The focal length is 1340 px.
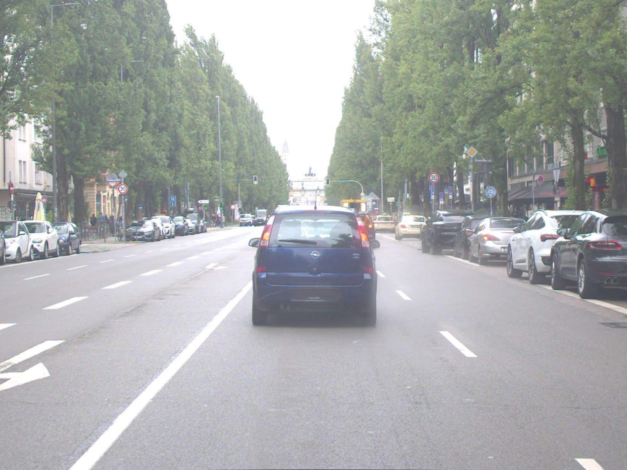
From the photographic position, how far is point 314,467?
806 cm

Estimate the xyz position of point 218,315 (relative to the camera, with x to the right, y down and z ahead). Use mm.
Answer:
(-1373, 1164, 19402)

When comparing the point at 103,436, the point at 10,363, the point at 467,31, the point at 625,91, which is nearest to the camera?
the point at 103,436

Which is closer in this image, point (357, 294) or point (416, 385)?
point (416, 385)

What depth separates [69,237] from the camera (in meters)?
54.6

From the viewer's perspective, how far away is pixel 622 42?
37.3 m

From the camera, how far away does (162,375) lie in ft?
40.8

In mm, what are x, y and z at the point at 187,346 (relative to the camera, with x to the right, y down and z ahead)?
(-1422, 1255, 15162)

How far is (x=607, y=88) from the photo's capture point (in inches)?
1735

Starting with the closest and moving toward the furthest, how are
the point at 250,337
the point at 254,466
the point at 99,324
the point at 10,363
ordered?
the point at 254,466
the point at 10,363
the point at 250,337
the point at 99,324

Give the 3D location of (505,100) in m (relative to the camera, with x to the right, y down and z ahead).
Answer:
(7.70, -5.36, 53.89)

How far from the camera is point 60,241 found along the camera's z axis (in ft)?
172

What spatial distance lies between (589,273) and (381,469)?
17.0m

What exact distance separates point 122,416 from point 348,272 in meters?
7.27

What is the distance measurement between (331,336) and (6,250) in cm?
2932

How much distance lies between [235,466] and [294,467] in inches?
14.6

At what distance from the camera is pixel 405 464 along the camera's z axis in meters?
8.14

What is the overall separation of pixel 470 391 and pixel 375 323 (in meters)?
5.79

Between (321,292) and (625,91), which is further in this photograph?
(625,91)

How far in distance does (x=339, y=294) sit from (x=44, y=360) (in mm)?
4547

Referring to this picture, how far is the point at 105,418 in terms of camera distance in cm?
979

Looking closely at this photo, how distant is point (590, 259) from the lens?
935 inches

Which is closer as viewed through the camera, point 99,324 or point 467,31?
point 99,324
